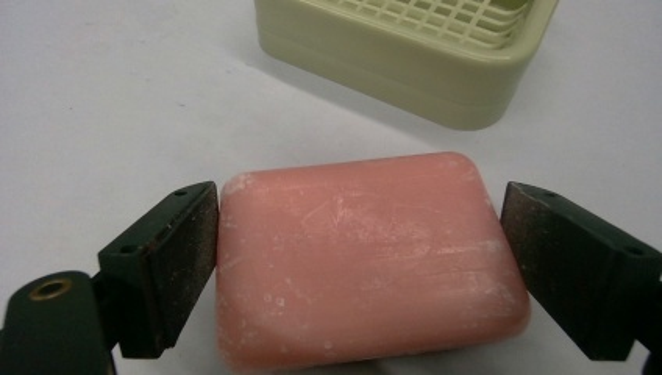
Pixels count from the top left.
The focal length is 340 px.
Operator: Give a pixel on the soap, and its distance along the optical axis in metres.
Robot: (367, 258), 0.08 m
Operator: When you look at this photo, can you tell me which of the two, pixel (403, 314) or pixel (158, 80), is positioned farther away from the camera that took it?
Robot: pixel (158, 80)
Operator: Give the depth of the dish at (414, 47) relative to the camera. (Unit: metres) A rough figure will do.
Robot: around 0.12 m
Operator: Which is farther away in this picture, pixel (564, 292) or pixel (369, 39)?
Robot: pixel (369, 39)
